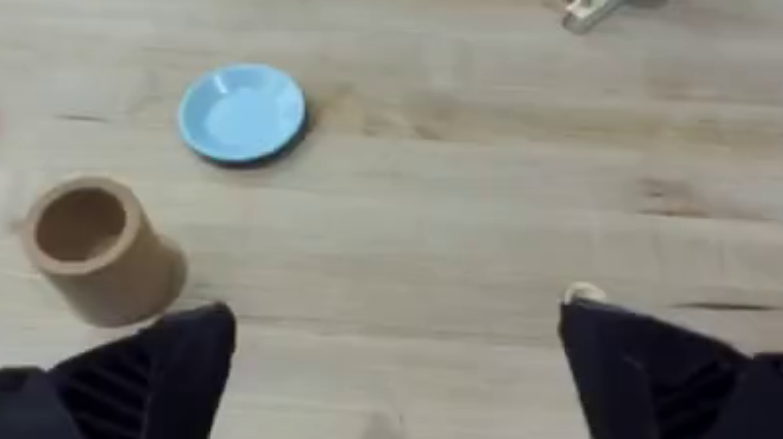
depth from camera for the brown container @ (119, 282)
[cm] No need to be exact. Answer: Approximately 36 cm.
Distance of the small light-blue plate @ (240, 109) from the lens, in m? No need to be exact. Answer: It's roughly 0.46 m from the lens.
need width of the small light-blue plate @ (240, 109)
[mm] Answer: About 77 mm, judging by the image.
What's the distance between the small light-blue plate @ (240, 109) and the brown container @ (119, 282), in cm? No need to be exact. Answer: About 15 cm apart.
